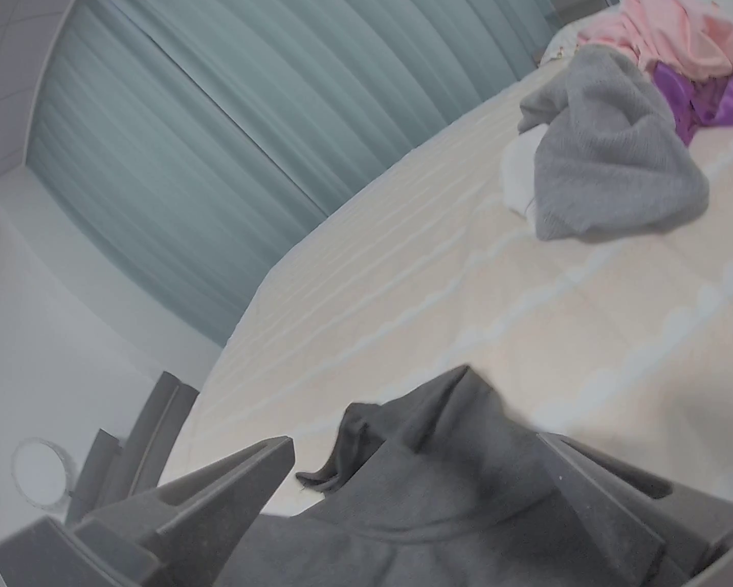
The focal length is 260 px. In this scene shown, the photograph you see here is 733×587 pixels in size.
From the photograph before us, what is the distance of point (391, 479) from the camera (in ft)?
0.43

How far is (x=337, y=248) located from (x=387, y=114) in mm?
895

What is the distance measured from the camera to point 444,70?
37.76 inches

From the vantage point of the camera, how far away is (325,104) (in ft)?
3.66

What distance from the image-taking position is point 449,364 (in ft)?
0.59

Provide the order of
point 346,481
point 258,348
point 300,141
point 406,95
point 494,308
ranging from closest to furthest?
point 346,481, point 494,308, point 258,348, point 406,95, point 300,141

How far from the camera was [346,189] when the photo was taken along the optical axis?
1.37 metres

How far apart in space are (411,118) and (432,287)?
1194mm

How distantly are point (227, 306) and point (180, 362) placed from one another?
0.63m

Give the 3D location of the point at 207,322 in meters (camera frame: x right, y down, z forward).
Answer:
(-1.360, 0.226, 2.119)

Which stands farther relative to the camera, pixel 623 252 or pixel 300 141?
pixel 300 141

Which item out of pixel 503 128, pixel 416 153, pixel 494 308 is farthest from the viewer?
pixel 416 153

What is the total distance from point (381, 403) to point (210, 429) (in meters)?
0.47

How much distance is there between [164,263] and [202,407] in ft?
5.41

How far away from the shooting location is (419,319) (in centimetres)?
23.8

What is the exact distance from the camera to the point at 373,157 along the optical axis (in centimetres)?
125.2

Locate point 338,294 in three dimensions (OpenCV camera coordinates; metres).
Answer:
(-0.044, 0.002, 0.421)

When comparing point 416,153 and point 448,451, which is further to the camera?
point 416,153

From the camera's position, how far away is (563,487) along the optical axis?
57 millimetres

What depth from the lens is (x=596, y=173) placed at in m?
0.14

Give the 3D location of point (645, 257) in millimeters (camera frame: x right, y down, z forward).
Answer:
(173, -26, 111)

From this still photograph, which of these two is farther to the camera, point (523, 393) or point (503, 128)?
point (503, 128)

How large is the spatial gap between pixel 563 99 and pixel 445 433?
0.28 metres
